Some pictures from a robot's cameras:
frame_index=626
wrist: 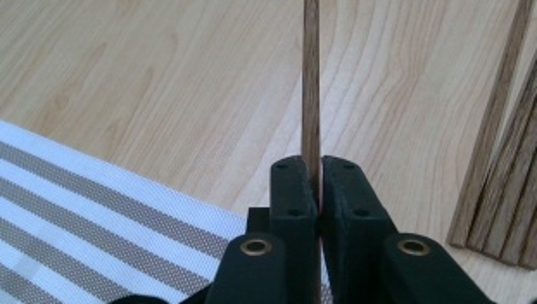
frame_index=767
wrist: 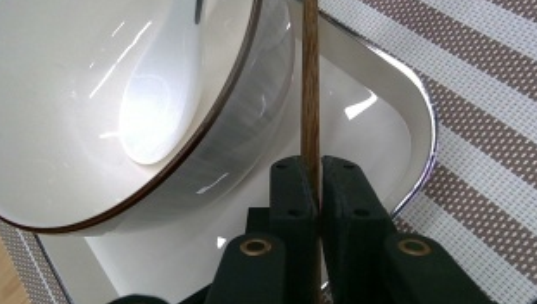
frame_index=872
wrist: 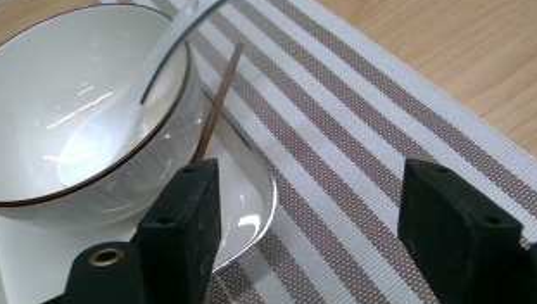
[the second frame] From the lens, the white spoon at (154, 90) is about 15.0 cm away.
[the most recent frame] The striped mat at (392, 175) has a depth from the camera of 19.4 cm.
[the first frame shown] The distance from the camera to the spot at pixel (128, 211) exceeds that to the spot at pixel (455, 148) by 3.2 cm.
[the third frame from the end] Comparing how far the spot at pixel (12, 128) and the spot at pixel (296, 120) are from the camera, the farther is the spot at pixel (12, 128).
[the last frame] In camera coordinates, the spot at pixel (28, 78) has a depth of 19.4 cm.
